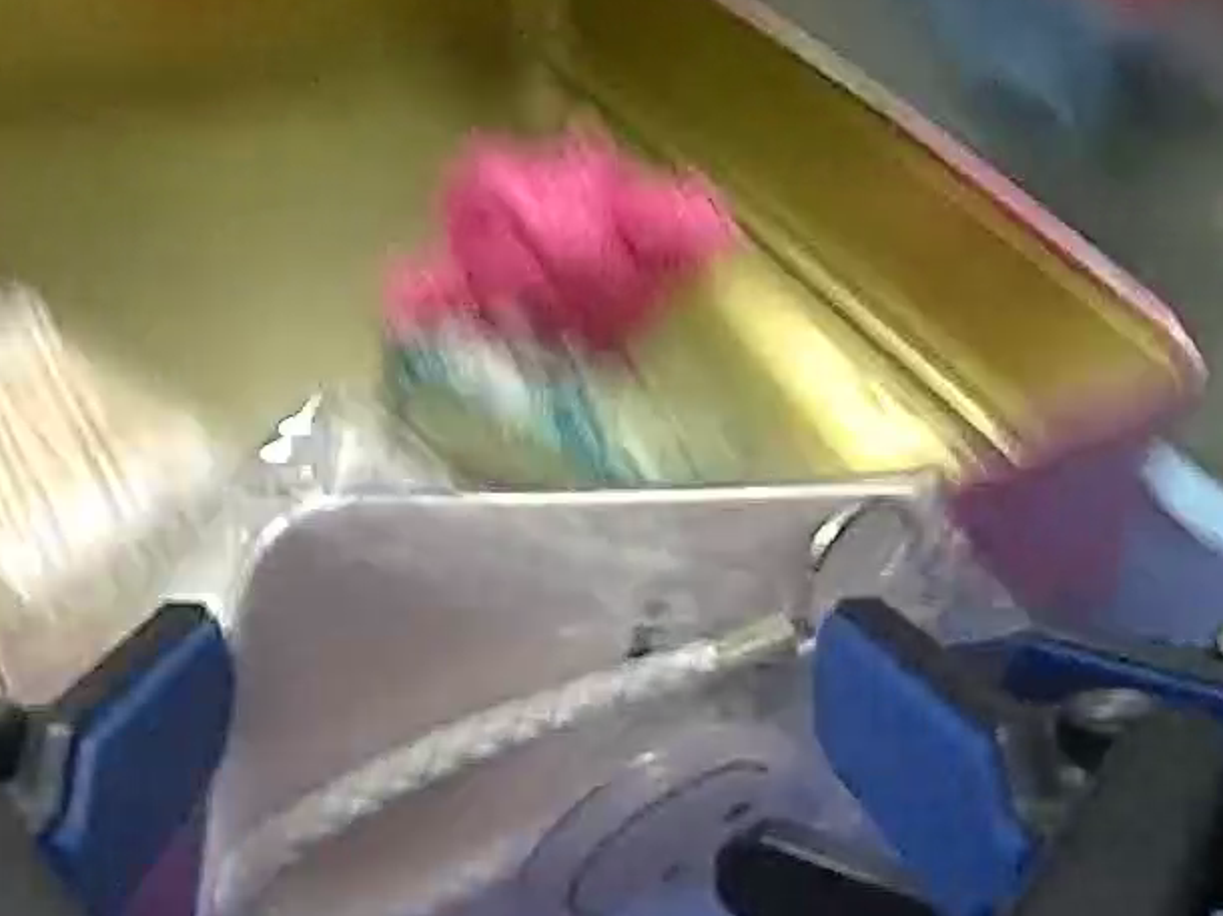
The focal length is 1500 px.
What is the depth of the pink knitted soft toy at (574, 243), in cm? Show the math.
Real size ≈ 7.2 cm
Opposite edges: (442, 229), (715, 259)
Size in pixels = √((715 − 442)² + (259 − 229)²) = 275 px
Depth = focal length × real size ÷ size in pixels = 1500 × 7.2 ÷ 275 = 39.3 cm
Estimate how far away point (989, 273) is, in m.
0.370
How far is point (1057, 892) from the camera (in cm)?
7.4
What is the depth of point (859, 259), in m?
0.420
